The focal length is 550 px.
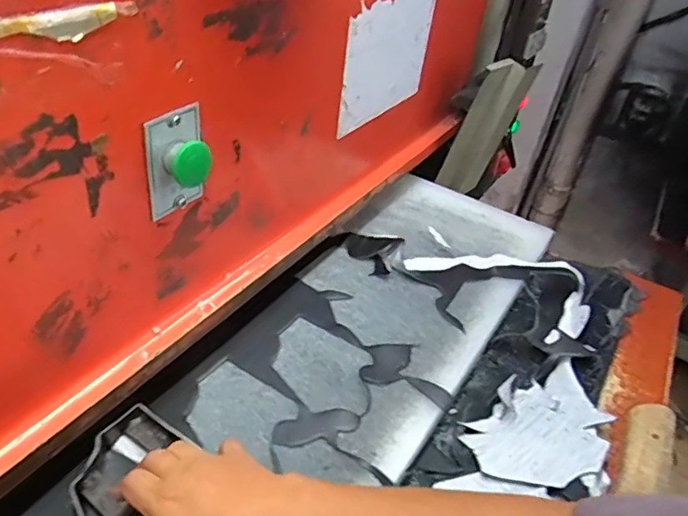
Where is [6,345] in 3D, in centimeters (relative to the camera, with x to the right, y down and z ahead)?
(-24.4, 6.3, 39.7)

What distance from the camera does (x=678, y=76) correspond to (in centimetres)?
165.7

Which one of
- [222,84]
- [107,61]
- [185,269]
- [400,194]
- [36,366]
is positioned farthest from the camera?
[400,194]

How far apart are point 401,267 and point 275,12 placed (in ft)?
1.270

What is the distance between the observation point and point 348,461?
0.525m

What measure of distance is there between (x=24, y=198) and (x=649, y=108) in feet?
6.102

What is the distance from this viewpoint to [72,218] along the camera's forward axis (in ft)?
1.303

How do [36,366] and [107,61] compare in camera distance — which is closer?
[107,61]

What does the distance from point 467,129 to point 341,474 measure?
28.24 inches

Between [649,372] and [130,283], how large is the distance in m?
0.628

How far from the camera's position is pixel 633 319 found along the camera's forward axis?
774mm

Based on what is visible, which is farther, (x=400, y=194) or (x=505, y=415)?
(x=400, y=194)

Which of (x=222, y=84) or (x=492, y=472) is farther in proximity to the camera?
(x=492, y=472)

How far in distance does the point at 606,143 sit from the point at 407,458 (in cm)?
168.2

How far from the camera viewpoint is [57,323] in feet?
1.408

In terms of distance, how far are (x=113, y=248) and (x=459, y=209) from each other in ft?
2.054

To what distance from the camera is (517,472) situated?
559 mm

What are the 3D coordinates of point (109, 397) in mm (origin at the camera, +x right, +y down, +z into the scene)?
(-207, 123, 482)

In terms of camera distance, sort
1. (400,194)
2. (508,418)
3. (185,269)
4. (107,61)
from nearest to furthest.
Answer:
(107,61) → (185,269) → (508,418) → (400,194)

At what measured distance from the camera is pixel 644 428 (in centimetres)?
58.3

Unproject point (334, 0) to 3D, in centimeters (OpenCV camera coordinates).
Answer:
(-1.0, -28.2, 59.9)

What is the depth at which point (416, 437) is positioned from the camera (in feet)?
1.848

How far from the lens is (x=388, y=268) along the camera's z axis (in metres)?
0.751
